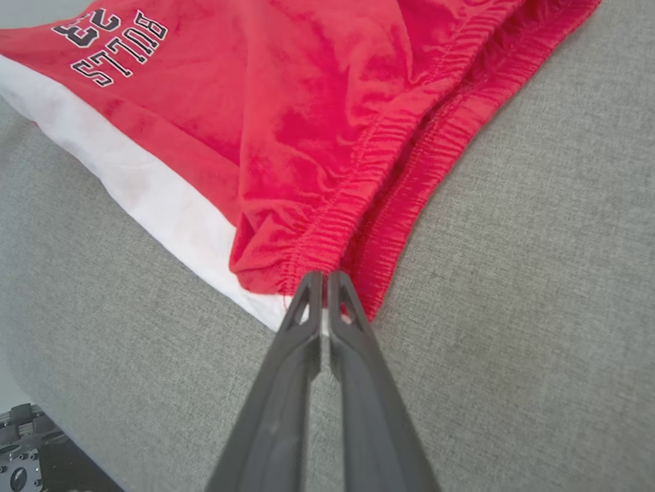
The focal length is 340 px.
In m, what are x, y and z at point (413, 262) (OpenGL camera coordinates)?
(0.032, -0.006, -0.124)

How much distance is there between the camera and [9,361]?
0.18m

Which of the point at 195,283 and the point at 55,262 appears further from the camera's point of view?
the point at 55,262

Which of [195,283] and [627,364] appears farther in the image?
[195,283]

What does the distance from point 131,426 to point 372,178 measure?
144 millimetres

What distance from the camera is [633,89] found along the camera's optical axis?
0.12 meters

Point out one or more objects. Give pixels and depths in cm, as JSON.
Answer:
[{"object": "elastic waistband", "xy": [371, 184], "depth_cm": 12.1}]

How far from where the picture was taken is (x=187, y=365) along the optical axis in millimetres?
141

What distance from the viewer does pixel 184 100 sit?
0.18 metres

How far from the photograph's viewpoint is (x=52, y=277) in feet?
0.60

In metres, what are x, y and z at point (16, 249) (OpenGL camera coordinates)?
(-0.187, -0.002, -0.199)

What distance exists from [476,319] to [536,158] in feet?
0.22

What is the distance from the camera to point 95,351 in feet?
0.52

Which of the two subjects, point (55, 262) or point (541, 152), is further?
point (55, 262)

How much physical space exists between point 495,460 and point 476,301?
0.05 m

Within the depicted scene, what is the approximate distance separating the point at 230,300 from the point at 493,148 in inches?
4.86

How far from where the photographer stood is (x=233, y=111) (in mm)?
167

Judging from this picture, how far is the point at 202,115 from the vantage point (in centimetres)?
17.0
